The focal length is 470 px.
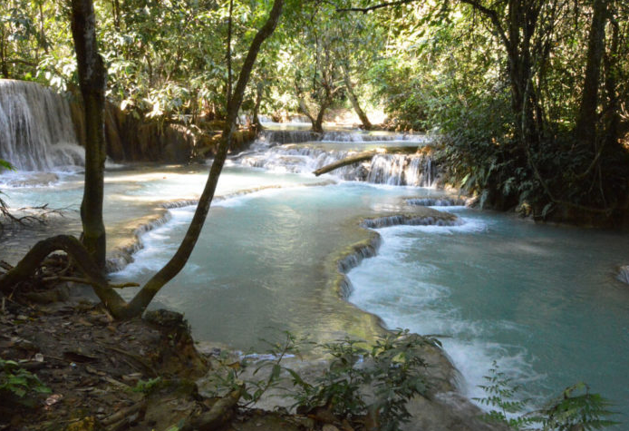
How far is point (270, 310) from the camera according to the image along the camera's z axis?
18.0 ft

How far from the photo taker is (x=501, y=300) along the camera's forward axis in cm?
644

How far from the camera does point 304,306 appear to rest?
219 inches

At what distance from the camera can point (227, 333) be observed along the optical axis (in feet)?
16.2

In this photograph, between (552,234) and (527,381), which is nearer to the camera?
(527,381)

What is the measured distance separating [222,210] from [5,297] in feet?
23.4

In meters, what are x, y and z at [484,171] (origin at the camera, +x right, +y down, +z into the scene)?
(4.25, -1.11, 11.61)

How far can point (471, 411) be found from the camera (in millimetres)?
3499

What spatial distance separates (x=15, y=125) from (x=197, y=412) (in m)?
14.9

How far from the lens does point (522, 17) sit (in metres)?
8.12

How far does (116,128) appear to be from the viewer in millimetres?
17434

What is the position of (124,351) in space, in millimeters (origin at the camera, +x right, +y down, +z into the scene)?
(-1265, 907, 3118)

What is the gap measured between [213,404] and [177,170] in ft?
49.9

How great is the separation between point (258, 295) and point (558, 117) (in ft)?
25.0

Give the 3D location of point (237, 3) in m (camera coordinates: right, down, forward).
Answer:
(-1.66, -4.60, 10.23)

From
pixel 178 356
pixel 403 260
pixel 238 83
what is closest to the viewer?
pixel 238 83

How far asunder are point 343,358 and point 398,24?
8.36m

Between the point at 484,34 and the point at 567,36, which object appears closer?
the point at 567,36

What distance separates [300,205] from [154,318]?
308 inches

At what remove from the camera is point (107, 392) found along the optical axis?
2.47 m

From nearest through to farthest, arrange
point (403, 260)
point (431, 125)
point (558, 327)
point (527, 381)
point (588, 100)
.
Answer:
point (527, 381) → point (558, 327) → point (403, 260) → point (588, 100) → point (431, 125)

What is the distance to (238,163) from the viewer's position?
1909cm

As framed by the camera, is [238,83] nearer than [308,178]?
Yes
